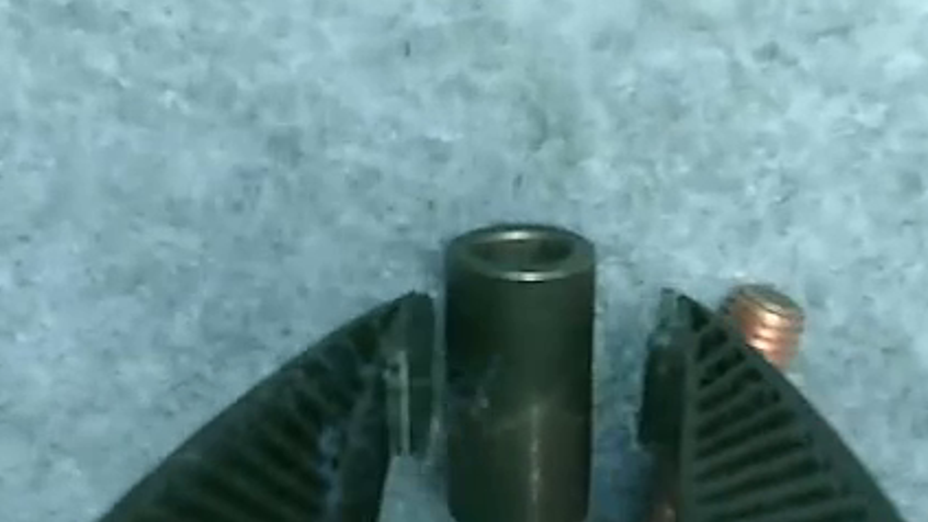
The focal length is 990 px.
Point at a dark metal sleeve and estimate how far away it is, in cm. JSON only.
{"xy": [518, 305], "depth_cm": 10.7}
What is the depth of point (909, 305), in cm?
12.3
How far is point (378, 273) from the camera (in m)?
0.128
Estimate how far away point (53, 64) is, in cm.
12.4
